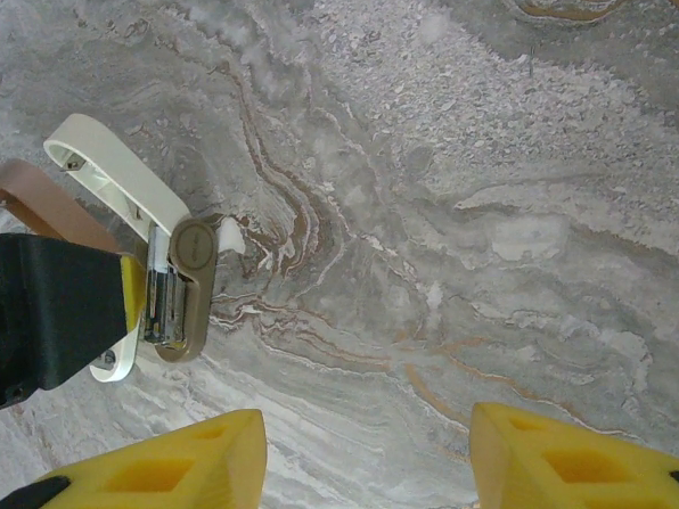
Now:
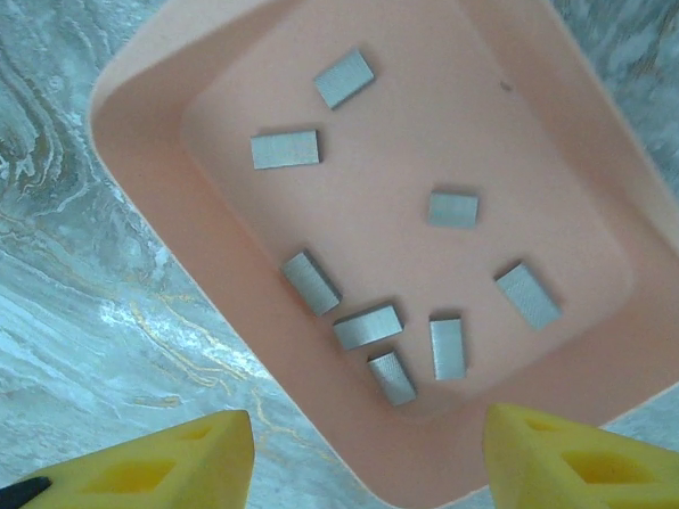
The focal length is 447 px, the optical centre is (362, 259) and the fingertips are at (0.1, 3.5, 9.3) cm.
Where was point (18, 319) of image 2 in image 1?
[285, 424]
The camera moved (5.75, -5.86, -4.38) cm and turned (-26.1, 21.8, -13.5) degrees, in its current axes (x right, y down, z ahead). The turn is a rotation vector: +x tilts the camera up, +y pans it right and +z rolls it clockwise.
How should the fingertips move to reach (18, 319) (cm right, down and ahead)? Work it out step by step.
Match in image 1: (285, 424)
Lens distortion: small
With the camera's turn undone = (285, 424) rotated by (26.1, -21.8, 13.5) degrees = (79, 175)
Shift in y = 175 - 319 = -144 px
Pixels from centre = 175 - 259 = -84 px
Depth = (focal length × move down - pixels from centre × move ahead) / shift = (447 × (-5.86) - (-84) × (-4.38)) / (-144) = (-2619.42 - 367.92) / (-144) = -2987.34 / (-144) = 20.7 cm
Right of the camera ≈ -16.1 cm
Down from the camera ≈ 2.9 cm
Offset = (right, down, depth) - fingertips = (-16.1, 2.9, 20.7) - (0.1, 3.5, 9.3) = (-16.2, -0.6, 11.4) cm
Between the fingers? no
